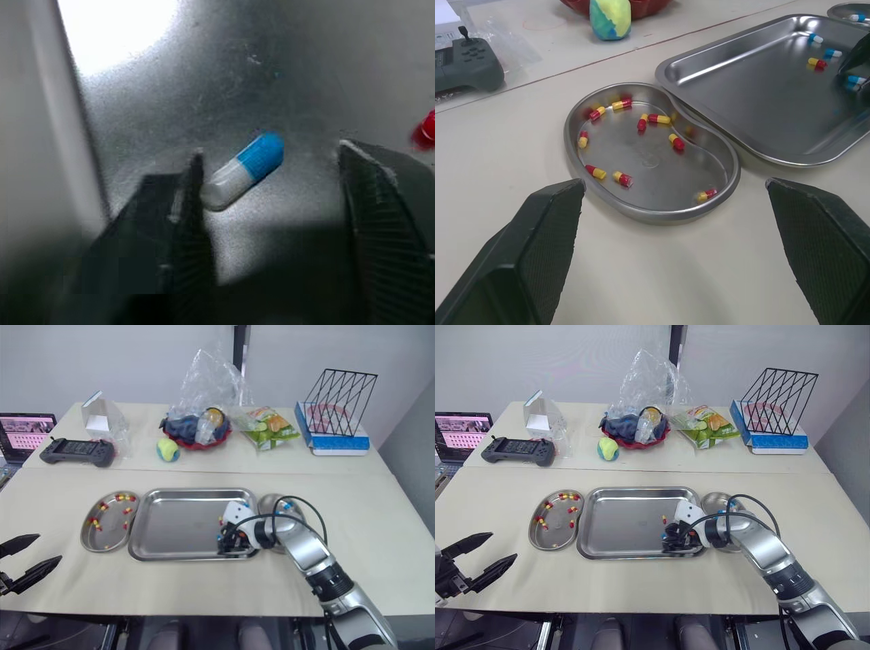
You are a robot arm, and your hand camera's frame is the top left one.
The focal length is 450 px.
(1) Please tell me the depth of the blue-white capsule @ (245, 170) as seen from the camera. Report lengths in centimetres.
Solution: Maybe 10.1 centimetres.
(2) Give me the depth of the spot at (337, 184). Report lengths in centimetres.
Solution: I'd say 10.2 centimetres.
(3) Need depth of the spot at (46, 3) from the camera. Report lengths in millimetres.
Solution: The camera is 115 millimetres from the spot at (46, 3).
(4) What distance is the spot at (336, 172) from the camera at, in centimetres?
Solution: The camera is 10.3 centimetres from the spot at (336, 172).
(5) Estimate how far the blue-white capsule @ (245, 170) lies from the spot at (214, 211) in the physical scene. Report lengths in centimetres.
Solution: They're about 1.2 centimetres apart.
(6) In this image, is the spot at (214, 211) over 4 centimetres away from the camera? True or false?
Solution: True.
